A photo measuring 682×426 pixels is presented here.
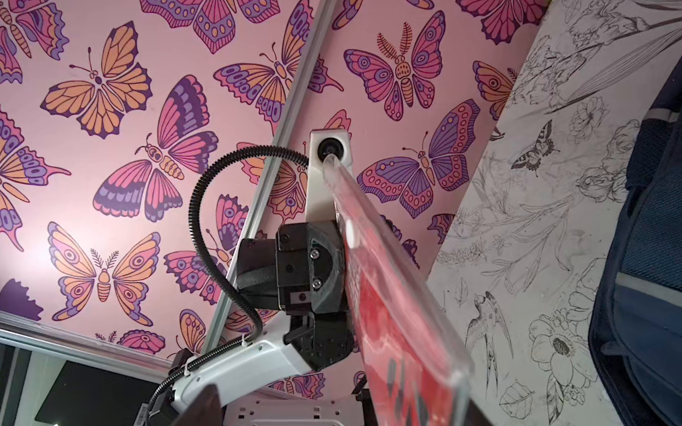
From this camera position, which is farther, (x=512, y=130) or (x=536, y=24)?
(x=536, y=24)

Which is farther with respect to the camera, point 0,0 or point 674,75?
point 0,0

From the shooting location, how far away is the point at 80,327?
74.3 cm

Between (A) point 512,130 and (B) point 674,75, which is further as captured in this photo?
(A) point 512,130

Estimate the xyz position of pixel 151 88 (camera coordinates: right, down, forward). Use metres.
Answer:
(-0.366, -0.226, 0.650)

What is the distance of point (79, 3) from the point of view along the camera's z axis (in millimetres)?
600

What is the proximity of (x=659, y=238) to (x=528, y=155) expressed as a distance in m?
0.322

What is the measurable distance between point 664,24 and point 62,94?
94.2 centimetres

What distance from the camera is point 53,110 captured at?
2.088 ft

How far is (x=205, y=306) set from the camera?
2.528 feet

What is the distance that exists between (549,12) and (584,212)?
39.9 cm

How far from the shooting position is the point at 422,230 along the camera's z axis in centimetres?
80.1

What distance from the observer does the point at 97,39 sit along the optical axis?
24.35 inches

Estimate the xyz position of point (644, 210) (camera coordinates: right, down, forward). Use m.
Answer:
(0.252, -0.003, 0.301)

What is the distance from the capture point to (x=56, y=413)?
77.7 cm

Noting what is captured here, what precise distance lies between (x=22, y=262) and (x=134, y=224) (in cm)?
24.0

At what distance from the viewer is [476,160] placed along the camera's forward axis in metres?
0.780

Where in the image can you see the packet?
(398, 330)
